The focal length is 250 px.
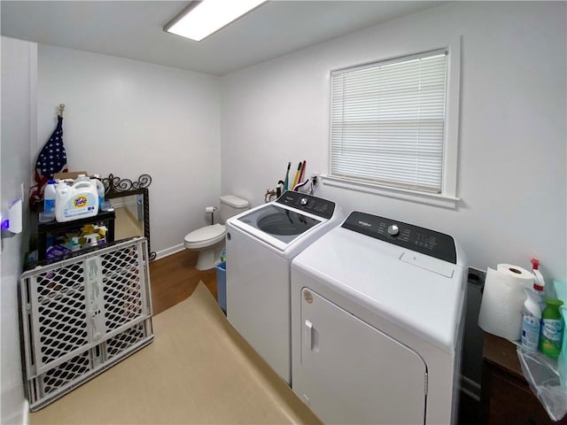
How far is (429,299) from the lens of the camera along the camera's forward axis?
1.01m

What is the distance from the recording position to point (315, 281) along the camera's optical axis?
1.24m

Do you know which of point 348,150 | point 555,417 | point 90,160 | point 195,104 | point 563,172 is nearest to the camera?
point 555,417

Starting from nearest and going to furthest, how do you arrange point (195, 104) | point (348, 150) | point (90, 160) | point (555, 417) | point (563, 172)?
point (555, 417) < point (563, 172) < point (348, 150) < point (90, 160) < point (195, 104)

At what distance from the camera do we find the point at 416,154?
1736 mm

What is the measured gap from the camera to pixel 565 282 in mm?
1232

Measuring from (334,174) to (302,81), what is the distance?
96 cm

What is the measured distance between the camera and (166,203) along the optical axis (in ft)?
10.7

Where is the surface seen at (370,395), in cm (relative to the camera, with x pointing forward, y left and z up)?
(107, -37, -78)

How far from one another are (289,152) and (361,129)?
81cm

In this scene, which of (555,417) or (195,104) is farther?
(195,104)

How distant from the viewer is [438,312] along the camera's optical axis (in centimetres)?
94

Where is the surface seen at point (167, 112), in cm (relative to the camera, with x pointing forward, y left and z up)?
(309, 142, 124)

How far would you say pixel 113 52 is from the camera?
2.50m

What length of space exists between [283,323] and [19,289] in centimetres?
153

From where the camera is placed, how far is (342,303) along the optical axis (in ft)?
3.72

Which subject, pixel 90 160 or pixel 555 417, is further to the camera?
pixel 90 160

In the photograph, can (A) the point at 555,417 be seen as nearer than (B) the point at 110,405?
Yes

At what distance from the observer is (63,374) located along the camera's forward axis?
160 cm

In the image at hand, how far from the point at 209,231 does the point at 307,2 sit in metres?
2.35

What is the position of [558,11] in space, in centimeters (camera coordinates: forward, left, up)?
(118, -129, 94)

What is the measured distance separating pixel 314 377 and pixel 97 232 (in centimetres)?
175

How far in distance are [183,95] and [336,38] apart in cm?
203
